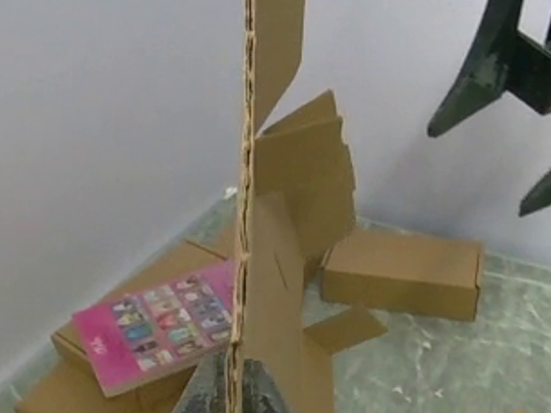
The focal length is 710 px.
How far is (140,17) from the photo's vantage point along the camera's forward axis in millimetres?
851

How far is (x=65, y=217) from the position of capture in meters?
0.826

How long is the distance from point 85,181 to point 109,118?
0.263ft

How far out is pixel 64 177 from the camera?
808 millimetres

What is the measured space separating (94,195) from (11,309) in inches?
6.67

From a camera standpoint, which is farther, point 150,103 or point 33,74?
point 150,103

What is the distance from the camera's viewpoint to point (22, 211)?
76.8cm

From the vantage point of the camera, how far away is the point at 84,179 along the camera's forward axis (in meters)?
0.838

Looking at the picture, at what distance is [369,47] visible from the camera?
0.936 meters

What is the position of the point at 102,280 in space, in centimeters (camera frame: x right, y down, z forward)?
(-22.7, 9.7, 91.3)

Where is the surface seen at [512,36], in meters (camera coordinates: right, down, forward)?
(0.164, -0.117, 0.513)

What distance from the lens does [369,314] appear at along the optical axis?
0.823 metres

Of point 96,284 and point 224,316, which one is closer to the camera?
point 224,316

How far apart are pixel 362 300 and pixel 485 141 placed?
25.7 centimetres

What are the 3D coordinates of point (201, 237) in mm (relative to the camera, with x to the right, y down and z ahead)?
(-107, 45, 1010)

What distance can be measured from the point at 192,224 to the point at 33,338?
301 millimetres

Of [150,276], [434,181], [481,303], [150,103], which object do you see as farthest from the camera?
[434,181]

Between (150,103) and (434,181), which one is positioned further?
(434,181)

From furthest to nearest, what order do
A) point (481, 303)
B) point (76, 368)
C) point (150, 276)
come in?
point (481, 303) > point (150, 276) > point (76, 368)

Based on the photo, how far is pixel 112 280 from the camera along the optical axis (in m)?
0.931

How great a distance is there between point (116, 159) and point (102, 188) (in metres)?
0.040

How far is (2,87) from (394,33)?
1.549 ft

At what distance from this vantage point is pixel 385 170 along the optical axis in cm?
101.1
